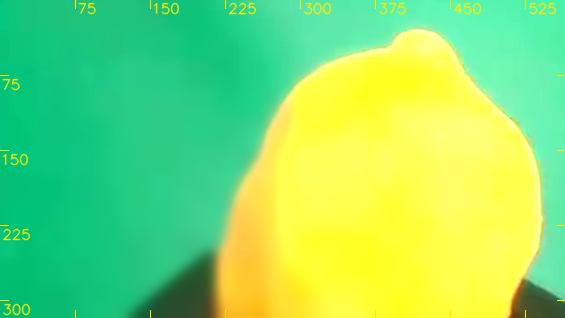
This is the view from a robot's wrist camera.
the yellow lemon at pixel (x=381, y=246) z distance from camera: 7.1 cm
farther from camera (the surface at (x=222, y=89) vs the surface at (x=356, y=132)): the surface at (x=222, y=89)
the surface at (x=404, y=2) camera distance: 27.6 cm
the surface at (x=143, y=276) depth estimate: 25.4 cm
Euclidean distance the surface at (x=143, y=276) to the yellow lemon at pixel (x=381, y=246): 20.2 cm
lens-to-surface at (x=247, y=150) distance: 26.5 cm
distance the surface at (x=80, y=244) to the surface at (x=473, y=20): 20.8 cm
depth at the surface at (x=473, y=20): 27.0 cm
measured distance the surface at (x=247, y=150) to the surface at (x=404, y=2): 10.2 cm
